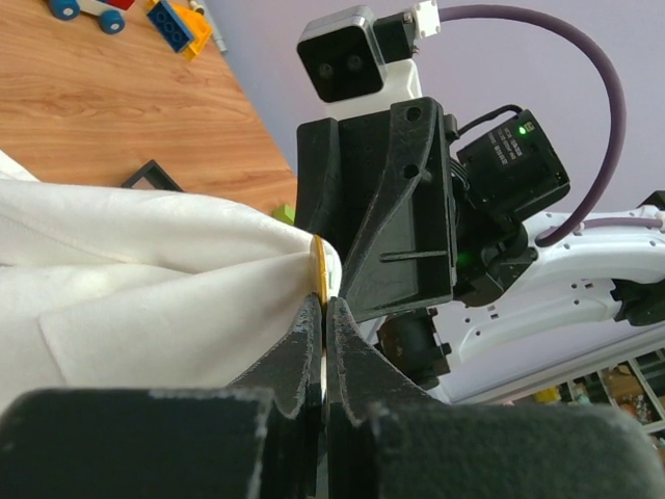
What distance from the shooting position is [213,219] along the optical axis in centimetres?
18.1

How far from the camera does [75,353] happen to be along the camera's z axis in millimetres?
163

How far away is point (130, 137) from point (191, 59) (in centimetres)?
26.2

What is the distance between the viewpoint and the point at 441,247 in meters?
0.22

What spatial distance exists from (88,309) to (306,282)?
8.0 centimetres

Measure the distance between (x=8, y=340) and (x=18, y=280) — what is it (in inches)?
1.03

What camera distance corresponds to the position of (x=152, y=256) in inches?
7.35

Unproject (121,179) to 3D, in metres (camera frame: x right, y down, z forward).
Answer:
(-0.209, -0.069, 0.441)

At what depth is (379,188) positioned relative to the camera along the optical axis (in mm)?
206

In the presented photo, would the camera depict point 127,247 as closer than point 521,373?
Yes

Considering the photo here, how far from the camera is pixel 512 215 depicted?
308 millimetres

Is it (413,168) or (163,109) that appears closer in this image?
(413,168)

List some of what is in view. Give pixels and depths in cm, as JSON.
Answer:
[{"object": "golden brooch", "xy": [321, 272], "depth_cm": 14.7}]

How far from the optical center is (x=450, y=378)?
0.86 m

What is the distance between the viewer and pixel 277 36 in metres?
0.81

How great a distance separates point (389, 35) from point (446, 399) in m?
0.72

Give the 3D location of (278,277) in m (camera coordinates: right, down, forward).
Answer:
(-0.020, 0.010, 0.164)

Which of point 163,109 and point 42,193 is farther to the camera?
point 163,109
